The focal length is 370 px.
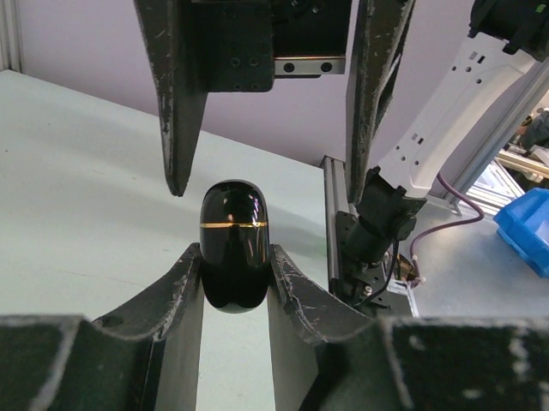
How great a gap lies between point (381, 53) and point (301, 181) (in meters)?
0.598

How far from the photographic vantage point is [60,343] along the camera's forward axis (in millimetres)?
36

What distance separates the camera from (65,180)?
525mm

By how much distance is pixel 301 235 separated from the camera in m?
0.605

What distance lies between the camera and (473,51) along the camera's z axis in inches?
16.98

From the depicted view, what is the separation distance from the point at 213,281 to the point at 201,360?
31.1cm

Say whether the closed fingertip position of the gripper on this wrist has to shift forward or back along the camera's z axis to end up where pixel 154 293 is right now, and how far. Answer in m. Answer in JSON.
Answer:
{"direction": "back", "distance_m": 0.056}

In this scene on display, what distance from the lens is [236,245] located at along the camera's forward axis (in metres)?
0.109

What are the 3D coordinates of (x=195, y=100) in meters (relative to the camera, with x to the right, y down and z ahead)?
(-0.038, -0.050, 0.173)

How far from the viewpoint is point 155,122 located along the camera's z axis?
742mm

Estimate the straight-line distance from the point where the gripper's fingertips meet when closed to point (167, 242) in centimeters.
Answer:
37.2

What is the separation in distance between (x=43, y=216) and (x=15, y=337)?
51.3cm

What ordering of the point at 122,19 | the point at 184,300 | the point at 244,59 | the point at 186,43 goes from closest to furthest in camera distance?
the point at 184,300 → the point at 186,43 → the point at 244,59 → the point at 122,19

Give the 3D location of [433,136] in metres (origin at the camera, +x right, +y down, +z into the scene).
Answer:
(0.194, -0.085, 0.471)

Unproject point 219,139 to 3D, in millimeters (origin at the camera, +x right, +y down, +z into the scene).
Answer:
(-117, -137, 766)

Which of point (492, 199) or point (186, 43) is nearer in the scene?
point (186, 43)

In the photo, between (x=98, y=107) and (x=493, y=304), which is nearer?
(x=493, y=304)

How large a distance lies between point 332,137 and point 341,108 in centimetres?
6.8

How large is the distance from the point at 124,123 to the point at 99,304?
1.392 feet

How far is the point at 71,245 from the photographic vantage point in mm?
438

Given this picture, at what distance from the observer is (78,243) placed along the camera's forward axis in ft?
1.460

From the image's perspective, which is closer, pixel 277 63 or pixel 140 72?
pixel 277 63

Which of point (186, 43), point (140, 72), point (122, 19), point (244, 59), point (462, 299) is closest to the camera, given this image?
point (186, 43)

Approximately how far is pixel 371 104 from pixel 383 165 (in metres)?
0.383

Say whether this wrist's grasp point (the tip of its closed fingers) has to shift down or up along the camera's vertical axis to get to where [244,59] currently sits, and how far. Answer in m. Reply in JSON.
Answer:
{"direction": "up", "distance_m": 0.095}

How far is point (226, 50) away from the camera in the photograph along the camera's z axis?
0.611ft

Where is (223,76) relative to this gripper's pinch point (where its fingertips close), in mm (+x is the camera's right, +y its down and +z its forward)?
(-13, -89, 48)
